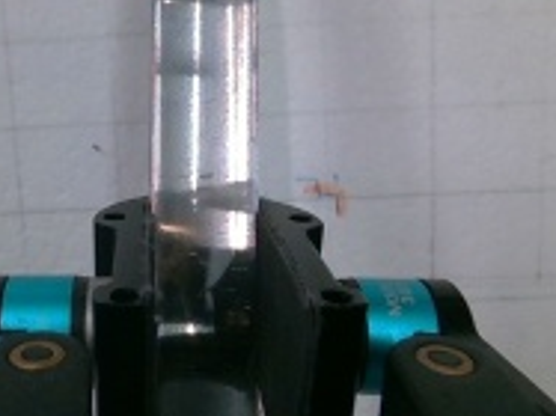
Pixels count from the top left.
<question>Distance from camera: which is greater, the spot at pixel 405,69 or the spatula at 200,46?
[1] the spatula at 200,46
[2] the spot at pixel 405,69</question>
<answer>[2] the spot at pixel 405,69</answer>
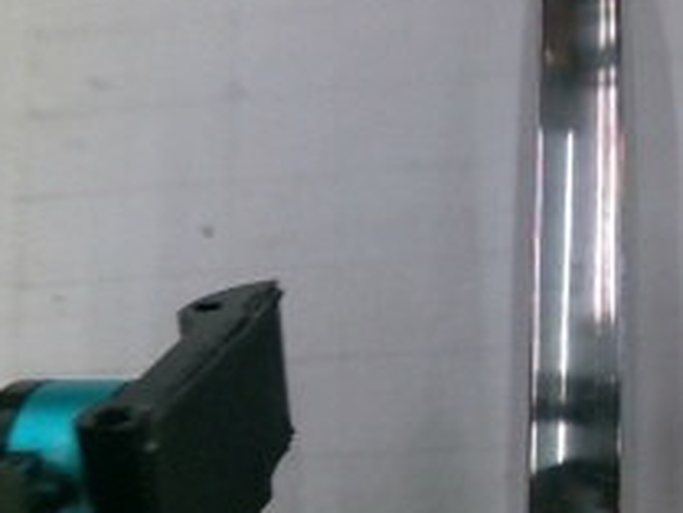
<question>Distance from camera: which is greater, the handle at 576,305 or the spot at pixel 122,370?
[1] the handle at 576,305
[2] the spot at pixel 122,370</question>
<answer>[2] the spot at pixel 122,370</answer>
